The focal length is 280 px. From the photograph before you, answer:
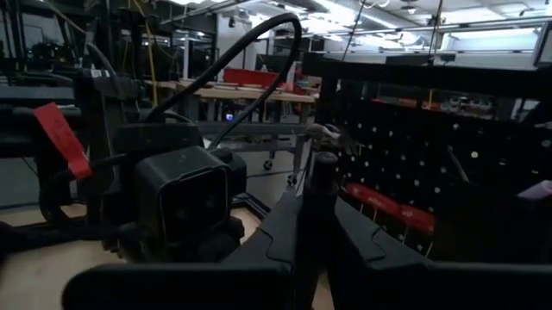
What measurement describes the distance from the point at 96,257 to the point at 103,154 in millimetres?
349

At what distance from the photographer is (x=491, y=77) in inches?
10.91

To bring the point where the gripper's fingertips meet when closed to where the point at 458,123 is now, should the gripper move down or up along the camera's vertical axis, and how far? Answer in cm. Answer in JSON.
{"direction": "up", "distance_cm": 6.5}

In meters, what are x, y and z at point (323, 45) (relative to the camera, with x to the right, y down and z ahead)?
(0.805, -1.921, 4.823)

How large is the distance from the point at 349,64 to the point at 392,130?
13.2cm

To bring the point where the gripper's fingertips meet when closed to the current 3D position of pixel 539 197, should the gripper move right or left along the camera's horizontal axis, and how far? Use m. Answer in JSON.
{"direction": "right", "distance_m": 0.211}

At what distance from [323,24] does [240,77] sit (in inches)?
100.73

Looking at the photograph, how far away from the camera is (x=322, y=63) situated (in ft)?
1.48

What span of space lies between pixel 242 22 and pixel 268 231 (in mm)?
5468

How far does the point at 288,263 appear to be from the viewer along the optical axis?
0.06m

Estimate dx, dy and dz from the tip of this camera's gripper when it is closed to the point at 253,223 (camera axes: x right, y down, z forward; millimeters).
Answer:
(-73, 157, 639)

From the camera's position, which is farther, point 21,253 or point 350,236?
point 21,253

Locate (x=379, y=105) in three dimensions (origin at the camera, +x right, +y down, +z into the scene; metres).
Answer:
(0.173, -0.087, 0.476)

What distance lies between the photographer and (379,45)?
15.380 ft

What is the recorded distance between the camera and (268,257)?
0.06 metres

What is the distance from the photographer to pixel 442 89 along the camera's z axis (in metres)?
0.31

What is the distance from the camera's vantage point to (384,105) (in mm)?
468

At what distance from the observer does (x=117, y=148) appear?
207mm

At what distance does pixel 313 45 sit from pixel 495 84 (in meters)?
4.92

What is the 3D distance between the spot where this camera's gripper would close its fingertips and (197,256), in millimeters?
96

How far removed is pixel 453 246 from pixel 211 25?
5.30 m

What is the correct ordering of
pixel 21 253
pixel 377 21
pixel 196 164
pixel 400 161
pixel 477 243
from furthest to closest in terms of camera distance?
pixel 377 21
pixel 21 253
pixel 400 161
pixel 477 243
pixel 196 164

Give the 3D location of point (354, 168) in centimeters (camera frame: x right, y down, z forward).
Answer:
(14.0, 2.0, 51.3)

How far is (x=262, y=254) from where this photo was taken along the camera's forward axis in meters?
0.06

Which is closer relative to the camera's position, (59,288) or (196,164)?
(196,164)

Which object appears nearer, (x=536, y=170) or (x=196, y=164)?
(x=196, y=164)

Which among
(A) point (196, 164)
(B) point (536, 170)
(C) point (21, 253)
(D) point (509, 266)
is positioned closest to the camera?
(D) point (509, 266)
